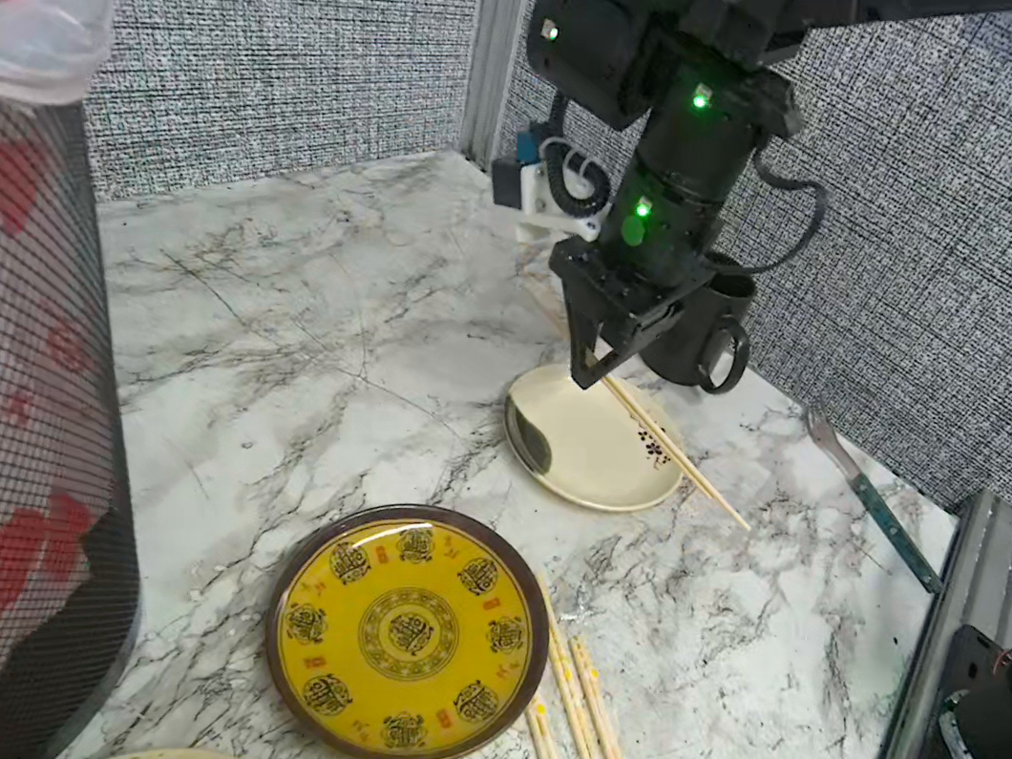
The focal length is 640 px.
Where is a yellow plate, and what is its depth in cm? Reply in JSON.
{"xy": [406, 637], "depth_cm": 34.8}
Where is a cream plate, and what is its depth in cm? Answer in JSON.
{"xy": [609, 470], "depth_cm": 48.7}
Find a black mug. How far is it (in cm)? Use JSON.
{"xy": [685, 354], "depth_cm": 58.0}
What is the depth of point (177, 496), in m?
0.365
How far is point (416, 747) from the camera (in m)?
0.309
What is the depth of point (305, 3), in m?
0.587
